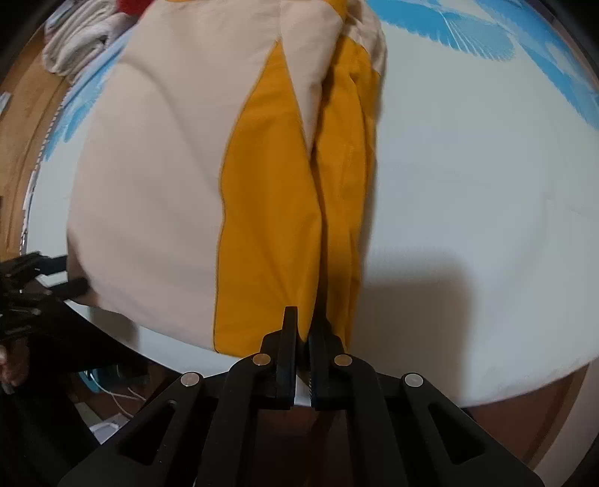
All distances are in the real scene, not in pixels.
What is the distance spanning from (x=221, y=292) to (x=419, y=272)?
14.3 centimetres

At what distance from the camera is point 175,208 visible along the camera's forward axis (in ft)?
0.586

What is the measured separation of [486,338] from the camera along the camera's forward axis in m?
0.123

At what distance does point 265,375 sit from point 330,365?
0.94 inches

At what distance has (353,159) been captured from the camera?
0.130m

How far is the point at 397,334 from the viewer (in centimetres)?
13.8

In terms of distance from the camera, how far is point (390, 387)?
0.066 meters

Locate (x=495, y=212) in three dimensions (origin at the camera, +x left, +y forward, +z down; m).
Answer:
(-0.152, 0.129, -0.032)

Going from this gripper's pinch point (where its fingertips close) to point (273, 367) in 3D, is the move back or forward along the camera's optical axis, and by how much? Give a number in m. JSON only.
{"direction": "back", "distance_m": 0.052}

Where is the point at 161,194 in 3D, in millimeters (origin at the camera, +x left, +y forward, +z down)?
(130, 183, -54)

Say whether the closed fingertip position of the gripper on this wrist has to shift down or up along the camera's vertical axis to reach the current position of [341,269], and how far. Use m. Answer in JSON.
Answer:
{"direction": "up", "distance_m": 0.028}

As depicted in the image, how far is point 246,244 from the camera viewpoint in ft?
0.509

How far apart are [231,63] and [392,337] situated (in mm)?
281

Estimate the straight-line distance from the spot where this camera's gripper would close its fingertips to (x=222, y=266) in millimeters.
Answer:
75

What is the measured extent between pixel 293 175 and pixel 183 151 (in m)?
0.121

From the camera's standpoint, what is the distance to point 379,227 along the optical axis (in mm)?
147

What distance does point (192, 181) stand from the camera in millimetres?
176

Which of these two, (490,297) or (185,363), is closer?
(490,297)

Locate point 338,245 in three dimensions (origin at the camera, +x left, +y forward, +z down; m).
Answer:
(-0.021, 0.125, -0.004)

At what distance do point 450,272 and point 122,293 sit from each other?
0.951 feet

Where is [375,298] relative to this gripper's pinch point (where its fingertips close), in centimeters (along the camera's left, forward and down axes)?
(-4.8, 1.4, -0.7)

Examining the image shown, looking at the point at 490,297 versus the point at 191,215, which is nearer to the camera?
the point at 490,297

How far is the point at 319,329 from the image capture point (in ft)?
0.323

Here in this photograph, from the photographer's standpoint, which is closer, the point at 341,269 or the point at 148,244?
the point at 341,269
